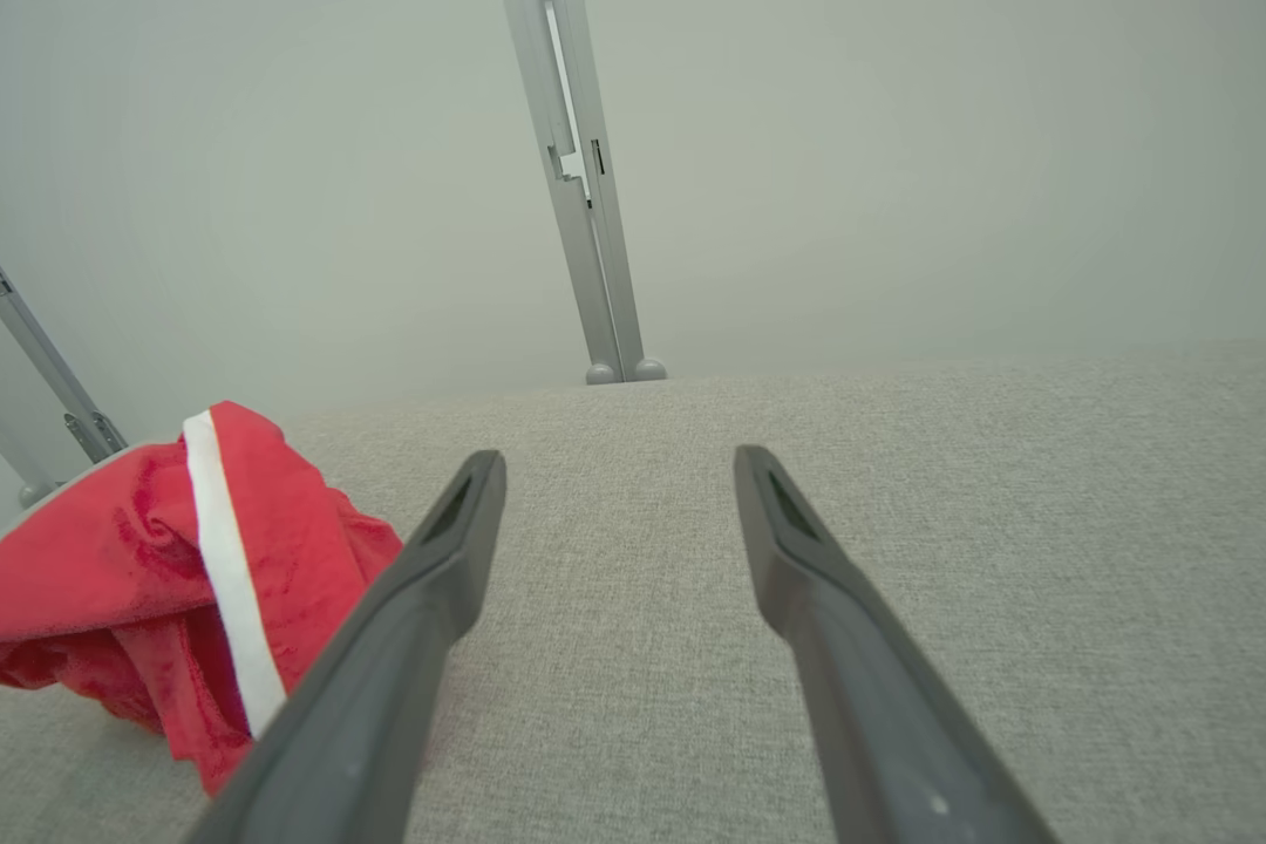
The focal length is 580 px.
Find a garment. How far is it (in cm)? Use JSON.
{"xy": [163, 596], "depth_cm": 18.3}
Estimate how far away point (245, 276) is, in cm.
81.4
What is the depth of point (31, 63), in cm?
70.6
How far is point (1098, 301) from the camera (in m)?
0.575
